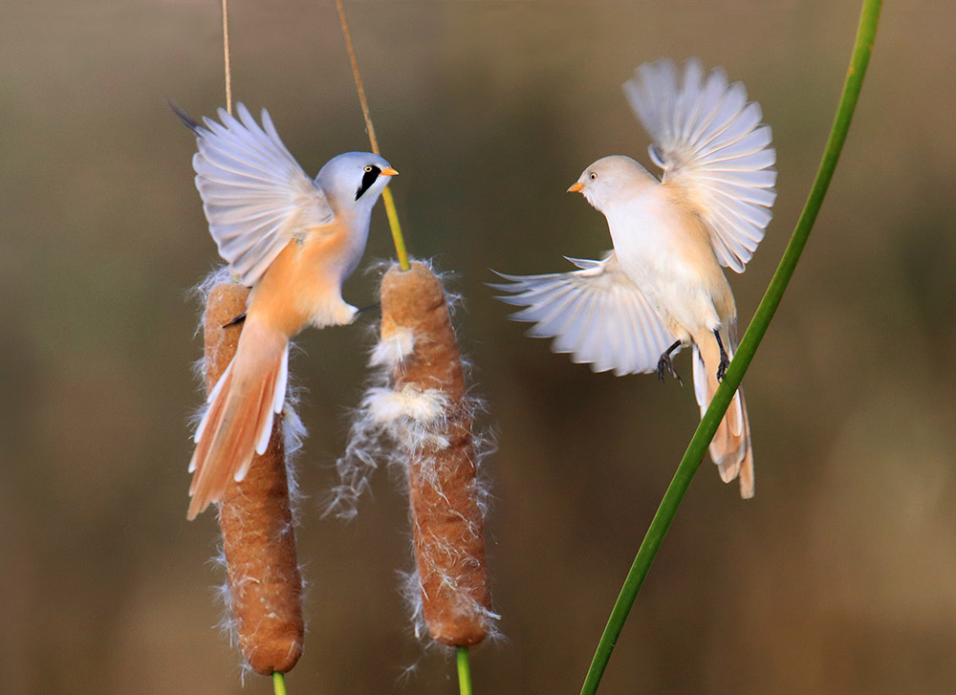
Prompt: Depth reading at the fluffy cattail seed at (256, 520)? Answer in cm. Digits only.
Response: 44.6

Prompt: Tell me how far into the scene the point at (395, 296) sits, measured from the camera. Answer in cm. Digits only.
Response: 43.2

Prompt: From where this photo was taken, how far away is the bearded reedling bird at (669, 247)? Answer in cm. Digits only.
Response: 46.5

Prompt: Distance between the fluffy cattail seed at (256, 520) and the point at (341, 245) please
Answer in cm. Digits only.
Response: 10.2

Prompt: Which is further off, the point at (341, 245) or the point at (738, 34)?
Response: point at (738, 34)

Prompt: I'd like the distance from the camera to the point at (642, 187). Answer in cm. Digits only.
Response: 47.0

